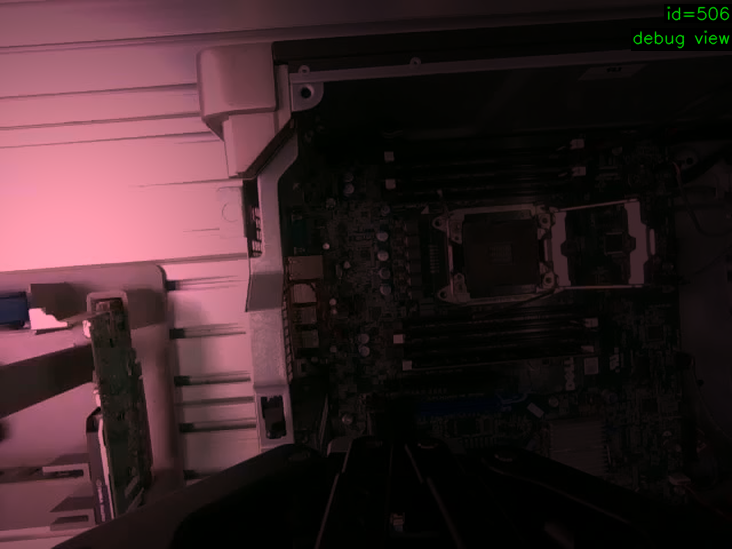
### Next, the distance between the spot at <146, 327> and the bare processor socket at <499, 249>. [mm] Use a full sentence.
Measured in 3D, the distance from the spot at <146, 327> to the bare processor socket at <499, 249> is 290 millimetres.

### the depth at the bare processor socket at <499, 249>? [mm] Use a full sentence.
From the viewpoint of this photo, the bare processor socket at <499, 249> is 351 millimetres away.

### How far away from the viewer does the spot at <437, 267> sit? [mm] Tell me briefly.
The scene depth at the spot at <437, 267> is 351 millimetres.

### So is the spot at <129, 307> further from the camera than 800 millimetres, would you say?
no

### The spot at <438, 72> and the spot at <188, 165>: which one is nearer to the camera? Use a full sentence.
Depth-wise, of the spot at <438, 72> and the spot at <188, 165>, the nearer is the spot at <438, 72>.

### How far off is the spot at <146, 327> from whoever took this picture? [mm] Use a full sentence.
The camera sees the spot at <146, 327> at a depth of 366 millimetres.

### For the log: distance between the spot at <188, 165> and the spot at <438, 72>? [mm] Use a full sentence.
The actual distance between the spot at <188, 165> and the spot at <438, 72> is close to 241 millimetres.

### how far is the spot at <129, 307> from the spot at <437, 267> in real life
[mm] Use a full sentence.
Between the spot at <437, 267> and the spot at <129, 307>, the distance is 233 millimetres.

